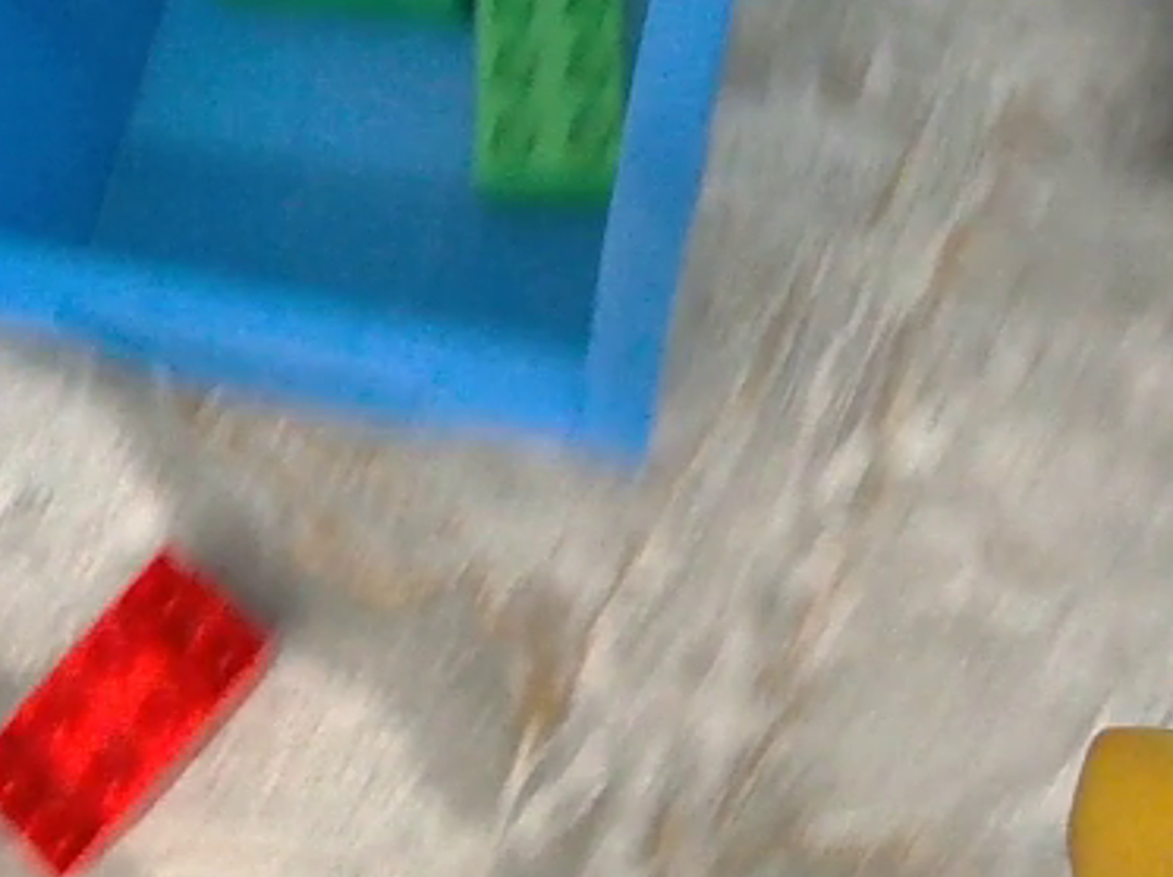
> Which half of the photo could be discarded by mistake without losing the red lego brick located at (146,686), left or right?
Right
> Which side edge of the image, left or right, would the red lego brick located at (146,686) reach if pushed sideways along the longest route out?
Right
